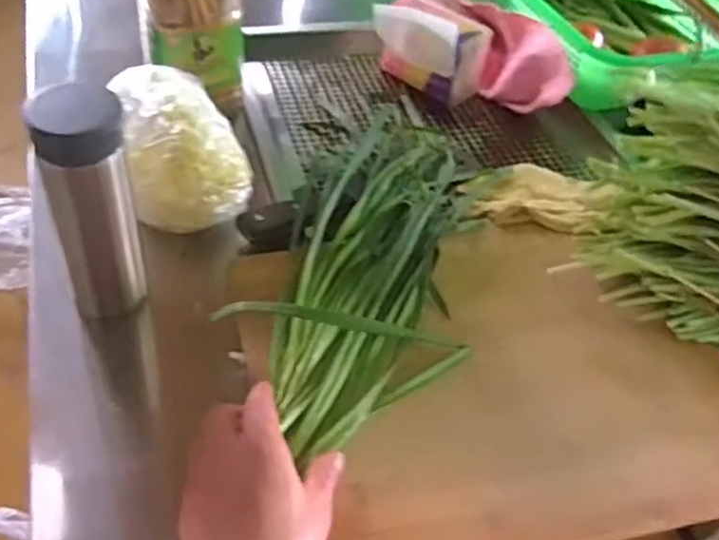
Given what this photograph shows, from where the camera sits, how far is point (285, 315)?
0.55 m

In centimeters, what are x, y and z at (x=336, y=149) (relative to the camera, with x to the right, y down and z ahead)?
(-2.6, -12.9, 74.3)

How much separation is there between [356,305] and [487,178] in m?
0.28

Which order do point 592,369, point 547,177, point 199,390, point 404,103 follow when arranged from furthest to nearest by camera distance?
point 404,103, point 547,177, point 199,390, point 592,369

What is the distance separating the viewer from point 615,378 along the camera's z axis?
57.5 centimetres

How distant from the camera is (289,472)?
0.41 m

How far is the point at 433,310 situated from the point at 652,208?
0.20m

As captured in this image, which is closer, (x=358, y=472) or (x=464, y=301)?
(x=358, y=472)

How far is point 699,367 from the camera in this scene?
1.939ft

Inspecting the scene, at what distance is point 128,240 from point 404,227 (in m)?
0.25

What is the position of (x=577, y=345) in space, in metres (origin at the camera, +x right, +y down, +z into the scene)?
(0.181, 0.063, 0.591)

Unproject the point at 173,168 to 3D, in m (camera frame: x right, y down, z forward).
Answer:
(-0.165, -0.089, 0.598)

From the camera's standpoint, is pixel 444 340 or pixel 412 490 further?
pixel 444 340

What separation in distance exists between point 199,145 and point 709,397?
1.551 ft

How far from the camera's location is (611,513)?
0.50 m

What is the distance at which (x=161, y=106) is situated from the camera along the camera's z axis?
24.56 inches

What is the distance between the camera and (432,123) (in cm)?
86.3

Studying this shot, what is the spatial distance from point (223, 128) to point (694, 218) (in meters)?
0.42

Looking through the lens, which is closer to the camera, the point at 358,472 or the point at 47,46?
the point at 358,472

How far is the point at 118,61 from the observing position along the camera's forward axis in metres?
0.87

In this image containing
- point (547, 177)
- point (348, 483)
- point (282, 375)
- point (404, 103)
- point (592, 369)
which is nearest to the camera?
point (348, 483)

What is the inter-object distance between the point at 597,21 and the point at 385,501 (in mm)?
738

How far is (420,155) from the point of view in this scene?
0.71m
